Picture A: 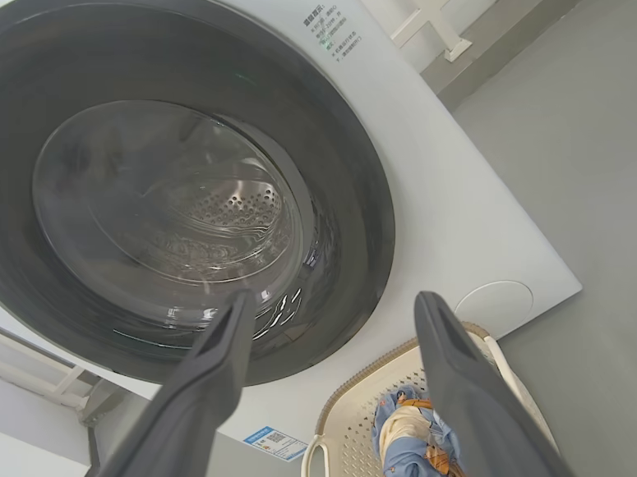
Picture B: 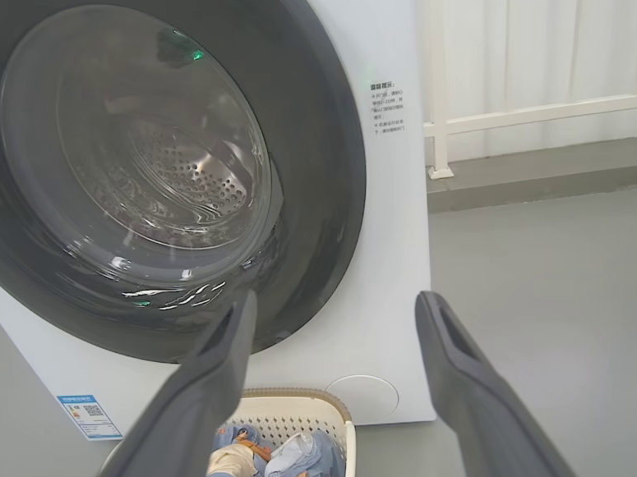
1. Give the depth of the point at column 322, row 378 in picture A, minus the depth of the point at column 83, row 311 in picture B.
11.2 cm
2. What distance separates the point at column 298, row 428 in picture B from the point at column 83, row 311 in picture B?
32.5 cm
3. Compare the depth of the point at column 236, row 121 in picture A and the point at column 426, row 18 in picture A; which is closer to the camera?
the point at column 236, row 121 in picture A
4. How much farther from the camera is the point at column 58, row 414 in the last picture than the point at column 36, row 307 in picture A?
27.5 cm
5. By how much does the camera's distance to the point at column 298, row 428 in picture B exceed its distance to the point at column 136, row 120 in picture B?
10.2 cm
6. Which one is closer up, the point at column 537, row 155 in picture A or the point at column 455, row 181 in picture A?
the point at column 455, row 181 in picture A
